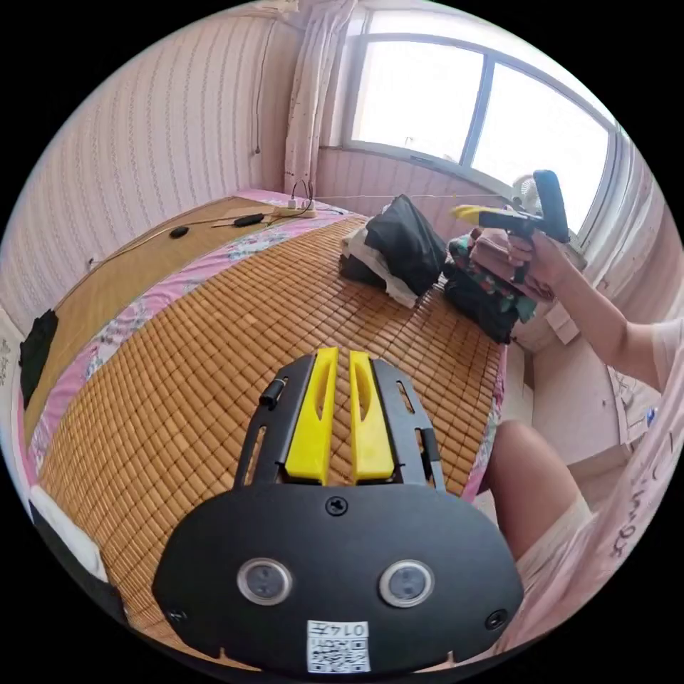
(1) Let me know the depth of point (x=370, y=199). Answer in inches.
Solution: approx. 55.5 in
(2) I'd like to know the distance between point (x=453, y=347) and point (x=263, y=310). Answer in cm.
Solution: approx. 54.0 cm
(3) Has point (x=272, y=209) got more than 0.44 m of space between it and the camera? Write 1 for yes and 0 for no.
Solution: 1
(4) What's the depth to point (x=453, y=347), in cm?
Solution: approx. 52.3 cm
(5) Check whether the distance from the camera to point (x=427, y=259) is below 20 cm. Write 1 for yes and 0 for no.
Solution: 0
